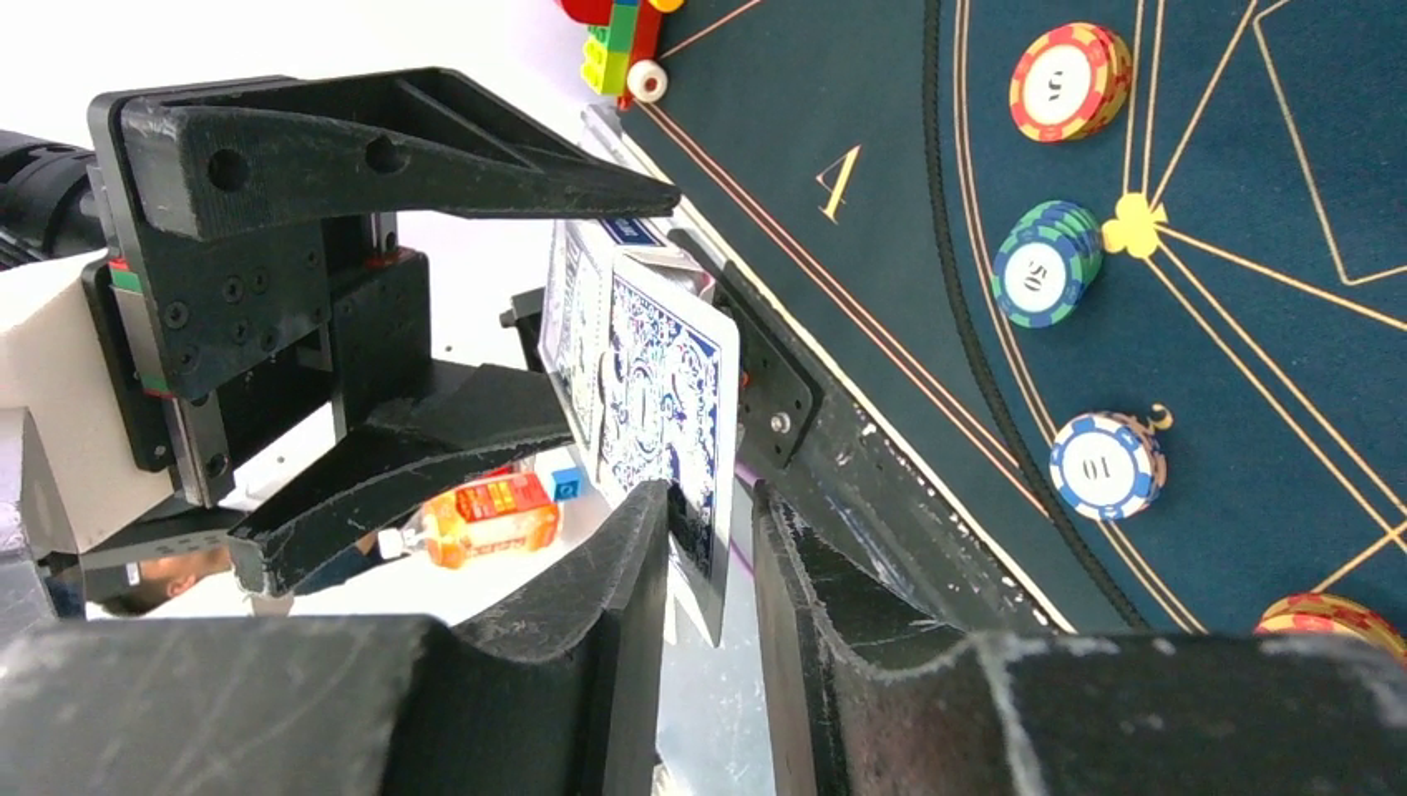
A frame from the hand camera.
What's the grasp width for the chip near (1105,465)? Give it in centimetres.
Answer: 3.9 cm or so.
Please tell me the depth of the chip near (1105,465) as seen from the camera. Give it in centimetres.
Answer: It's 27.2 cm away.
